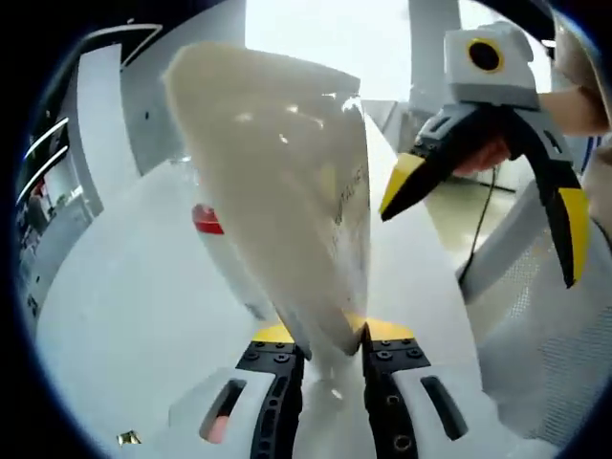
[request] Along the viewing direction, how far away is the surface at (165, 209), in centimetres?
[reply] ~37.2 centimetres
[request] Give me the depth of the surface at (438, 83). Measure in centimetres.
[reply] ~137.0 centimetres
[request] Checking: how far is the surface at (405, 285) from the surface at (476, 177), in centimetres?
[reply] ~262.0 centimetres
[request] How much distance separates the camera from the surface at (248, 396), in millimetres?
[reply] ~47 millimetres
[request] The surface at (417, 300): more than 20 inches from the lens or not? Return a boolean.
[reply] false
